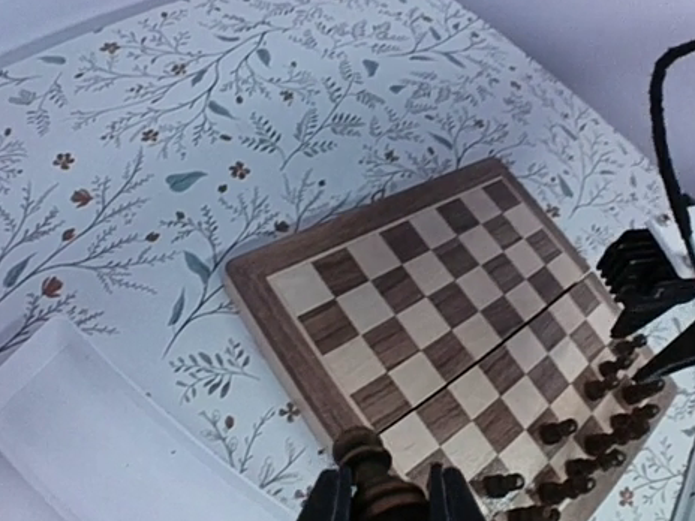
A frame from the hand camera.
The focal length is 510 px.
Q: How far apart are the spot at pixel (345, 375) and the spot at pixel (186, 26) in real space, point to point?
A: around 38.6 cm
Q: Of the spot at pixel (15, 458) and the spot at pixel (213, 2), which one is farther from the camera?
A: the spot at pixel (213, 2)
Q: Is it the spot at pixel (466, 69) or the spot at pixel (345, 375) that's farther from the camera?
A: the spot at pixel (466, 69)
Q: depth from camera for the spot at pixel (186, 26)
A: around 47.1 cm
Q: Check if the spot at pixel (680, 178) is closer to camera than the spot at pixel (261, 470). Answer yes or no.
A: no
